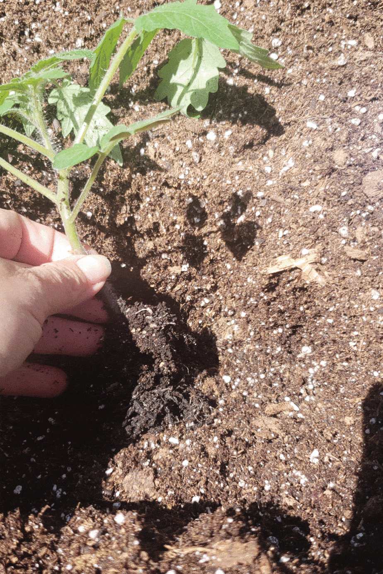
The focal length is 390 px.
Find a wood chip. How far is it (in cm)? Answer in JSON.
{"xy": [301, 265], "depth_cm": 29.1}
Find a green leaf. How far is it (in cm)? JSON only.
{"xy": [77, 112], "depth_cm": 25.9}
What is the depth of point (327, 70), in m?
0.269
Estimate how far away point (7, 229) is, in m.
0.275
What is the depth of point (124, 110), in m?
0.282
